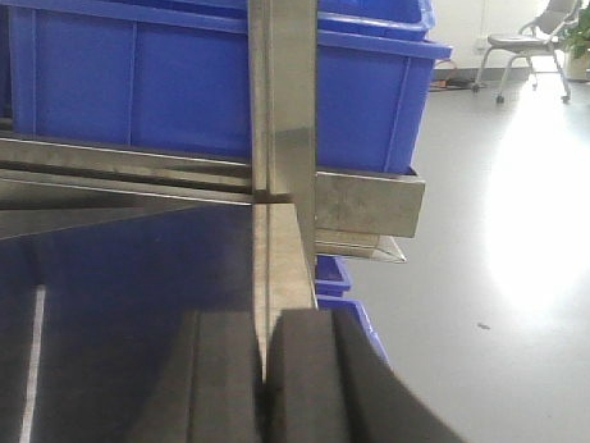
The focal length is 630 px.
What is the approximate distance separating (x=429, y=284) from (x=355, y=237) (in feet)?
4.456

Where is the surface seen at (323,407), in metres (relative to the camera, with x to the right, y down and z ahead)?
(0.004, 0.026, 0.091)

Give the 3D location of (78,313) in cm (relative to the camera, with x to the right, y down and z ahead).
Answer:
(-14.8, 6.3, 43.5)

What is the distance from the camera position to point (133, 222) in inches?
22.93

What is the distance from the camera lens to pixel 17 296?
0.453 m

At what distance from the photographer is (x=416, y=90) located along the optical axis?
68.8 cm

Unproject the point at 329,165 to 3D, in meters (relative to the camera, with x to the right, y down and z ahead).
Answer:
(0.038, -0.062, 0.704)

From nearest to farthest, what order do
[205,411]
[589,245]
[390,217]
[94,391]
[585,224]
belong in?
[205,411], [94,391], [390,217], [589,245], [585,224]

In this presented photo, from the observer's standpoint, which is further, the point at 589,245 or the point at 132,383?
the point at 589,245

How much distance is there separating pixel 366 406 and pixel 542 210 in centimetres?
269.6

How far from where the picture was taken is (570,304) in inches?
75.54

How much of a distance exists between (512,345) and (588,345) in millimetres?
195

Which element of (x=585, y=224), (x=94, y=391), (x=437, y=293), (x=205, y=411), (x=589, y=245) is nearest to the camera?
(x=205, y=411)

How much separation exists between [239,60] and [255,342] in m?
0.584

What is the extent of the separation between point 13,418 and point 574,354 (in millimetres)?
1611

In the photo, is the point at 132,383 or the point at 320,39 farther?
the point at 320,39

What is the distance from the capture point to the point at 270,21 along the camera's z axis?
57.7 cm

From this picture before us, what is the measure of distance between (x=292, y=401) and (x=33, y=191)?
59.1 centimetres

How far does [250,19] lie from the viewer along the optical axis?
0.579 meters

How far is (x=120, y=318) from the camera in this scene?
429 millimetres

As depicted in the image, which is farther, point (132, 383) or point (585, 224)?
point (585, 224)

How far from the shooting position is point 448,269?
2129 mm

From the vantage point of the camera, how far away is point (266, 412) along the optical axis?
9.2cm
